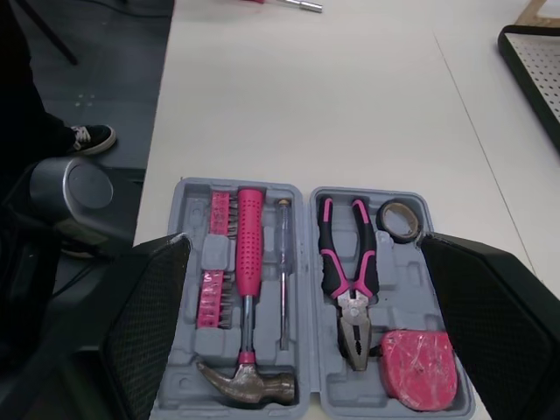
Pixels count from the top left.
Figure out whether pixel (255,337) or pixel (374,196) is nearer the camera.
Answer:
pixel (255,337)
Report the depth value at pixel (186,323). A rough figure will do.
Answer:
about 27 cm
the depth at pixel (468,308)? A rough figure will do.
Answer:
about 8 cm
